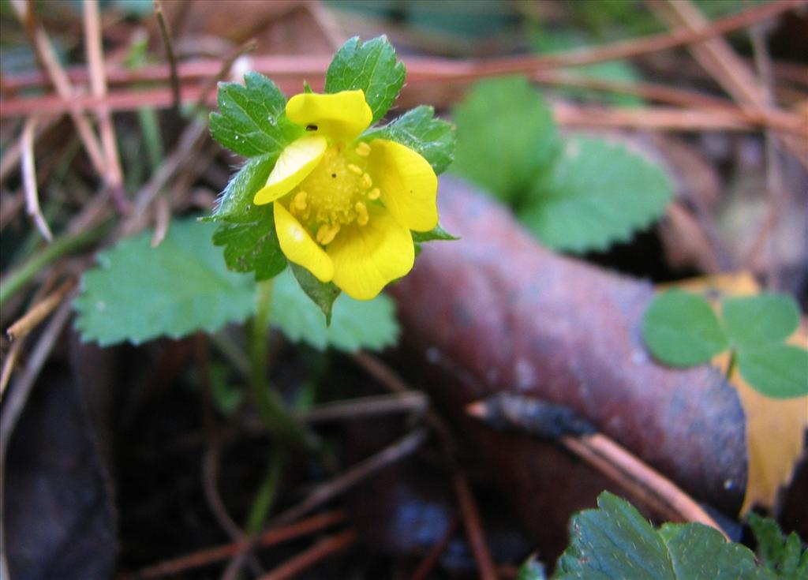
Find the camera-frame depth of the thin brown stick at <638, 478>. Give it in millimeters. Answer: approx. 88 mm
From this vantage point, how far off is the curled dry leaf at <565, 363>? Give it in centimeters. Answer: approx. 9.7 cm
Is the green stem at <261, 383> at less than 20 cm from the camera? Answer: yes
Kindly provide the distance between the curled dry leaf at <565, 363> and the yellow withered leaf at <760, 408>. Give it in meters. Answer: approx. 0.018 m
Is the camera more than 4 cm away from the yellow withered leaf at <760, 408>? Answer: yes
